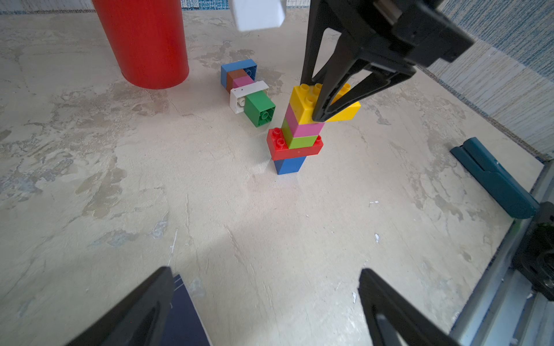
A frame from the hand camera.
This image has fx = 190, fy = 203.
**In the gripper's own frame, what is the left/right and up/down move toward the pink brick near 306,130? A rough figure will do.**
4 cm to the right; 3 cm up.

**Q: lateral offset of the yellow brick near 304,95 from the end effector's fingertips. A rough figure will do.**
3 cm to the right.

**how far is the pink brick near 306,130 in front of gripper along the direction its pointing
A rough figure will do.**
13 cm.

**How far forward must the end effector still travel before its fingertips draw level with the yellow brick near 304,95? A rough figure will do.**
13 cm.

